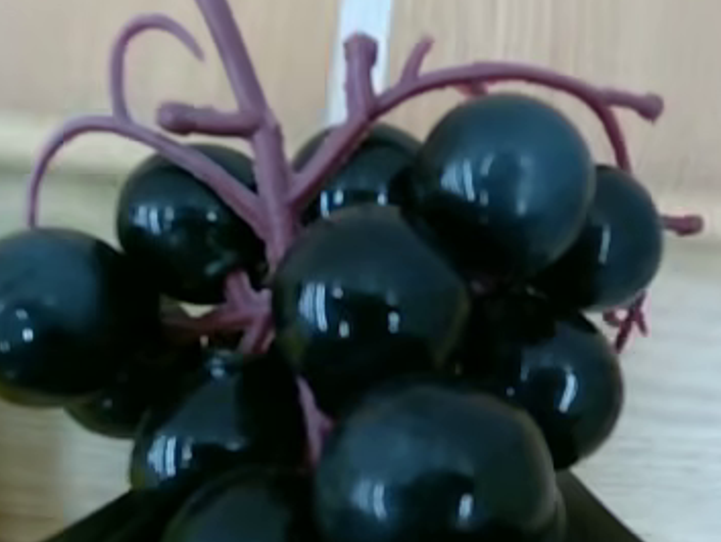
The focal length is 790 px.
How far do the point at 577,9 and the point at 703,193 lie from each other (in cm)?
5.3

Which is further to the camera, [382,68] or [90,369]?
[382,68]

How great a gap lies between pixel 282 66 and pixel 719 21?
105mm

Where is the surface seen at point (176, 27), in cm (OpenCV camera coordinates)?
(-4.2, -5.7, 19.1)

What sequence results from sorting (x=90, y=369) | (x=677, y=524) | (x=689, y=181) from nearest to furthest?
(x=90, y=369)
(x=677, y=524)
(x=689, y=181)

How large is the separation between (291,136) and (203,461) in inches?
4.05

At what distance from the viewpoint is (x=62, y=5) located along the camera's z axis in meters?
0.196

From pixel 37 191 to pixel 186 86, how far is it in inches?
1.64

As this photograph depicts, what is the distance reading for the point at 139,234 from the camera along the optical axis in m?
0.106

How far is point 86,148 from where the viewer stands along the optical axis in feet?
0.537

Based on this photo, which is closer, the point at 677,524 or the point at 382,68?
the point at 677,524

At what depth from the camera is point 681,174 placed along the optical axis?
0.176 m

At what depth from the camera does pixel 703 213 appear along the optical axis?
15.1 cm

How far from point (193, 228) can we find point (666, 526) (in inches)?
4.50

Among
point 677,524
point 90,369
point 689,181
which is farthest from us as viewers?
point 689,181

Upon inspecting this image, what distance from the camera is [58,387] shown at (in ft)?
0.331

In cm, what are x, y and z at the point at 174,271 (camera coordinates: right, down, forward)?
(-2.4, 0.0, 10.6)

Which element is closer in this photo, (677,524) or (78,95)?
(677,524)

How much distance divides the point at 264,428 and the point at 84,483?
8.6 centimetres

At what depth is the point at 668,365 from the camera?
161 millimetres

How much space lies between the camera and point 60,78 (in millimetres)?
193

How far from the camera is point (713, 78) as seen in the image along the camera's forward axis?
180 mm

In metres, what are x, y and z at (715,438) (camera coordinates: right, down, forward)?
(0.075, 0.035, 0.158)
